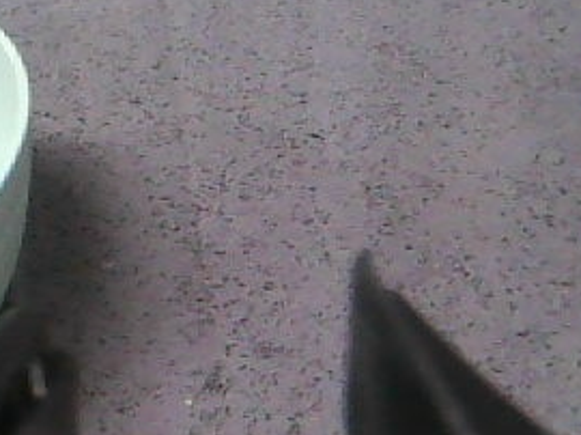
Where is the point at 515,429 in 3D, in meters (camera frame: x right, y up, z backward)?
(0.017, -0.016, -0.089)

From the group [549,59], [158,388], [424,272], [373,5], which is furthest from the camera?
[373,5]

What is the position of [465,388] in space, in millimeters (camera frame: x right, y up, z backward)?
(15, -14, -95)

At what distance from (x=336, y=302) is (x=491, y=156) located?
0.102 metres

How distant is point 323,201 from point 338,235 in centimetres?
2.0

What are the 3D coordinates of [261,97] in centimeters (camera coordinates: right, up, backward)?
(-1.3, 5.3, -47.5)

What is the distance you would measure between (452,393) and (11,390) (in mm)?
38

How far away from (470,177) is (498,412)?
346 millimetres

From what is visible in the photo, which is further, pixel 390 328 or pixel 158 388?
pixel 158 388

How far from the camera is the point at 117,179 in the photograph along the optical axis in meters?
0.437

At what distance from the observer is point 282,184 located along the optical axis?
43.2 cm

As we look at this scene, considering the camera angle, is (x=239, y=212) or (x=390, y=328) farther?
(x=239, y=212)

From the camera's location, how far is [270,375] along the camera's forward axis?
1.190ft

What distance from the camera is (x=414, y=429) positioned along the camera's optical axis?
0.308ft

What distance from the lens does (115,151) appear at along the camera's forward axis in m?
0.450

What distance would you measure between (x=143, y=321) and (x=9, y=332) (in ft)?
0.915

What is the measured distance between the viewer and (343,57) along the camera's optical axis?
0.497 meters

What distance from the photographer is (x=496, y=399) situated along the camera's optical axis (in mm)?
94

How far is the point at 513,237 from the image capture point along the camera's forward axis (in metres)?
0.406

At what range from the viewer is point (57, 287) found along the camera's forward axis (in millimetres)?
393

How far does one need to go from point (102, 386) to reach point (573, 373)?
153 millimetres

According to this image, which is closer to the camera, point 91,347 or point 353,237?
point 91,347

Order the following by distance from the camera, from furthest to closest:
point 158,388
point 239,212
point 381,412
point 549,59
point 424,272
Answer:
point 549,59, point 239,212, point 424,272, point 158,388, point 381,412
